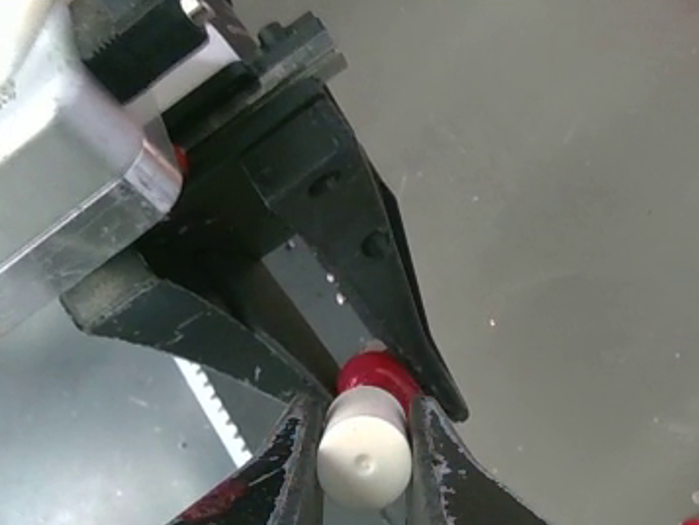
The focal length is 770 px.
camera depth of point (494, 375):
0.452 m.
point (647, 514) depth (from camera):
0.399 m.
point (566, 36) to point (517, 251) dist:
0.140 m.
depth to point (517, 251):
0.464 m.
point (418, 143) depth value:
0.509 m.
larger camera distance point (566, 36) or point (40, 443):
Point (40, 443).
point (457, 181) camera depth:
0.491 m.
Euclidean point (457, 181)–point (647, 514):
0.228 m.
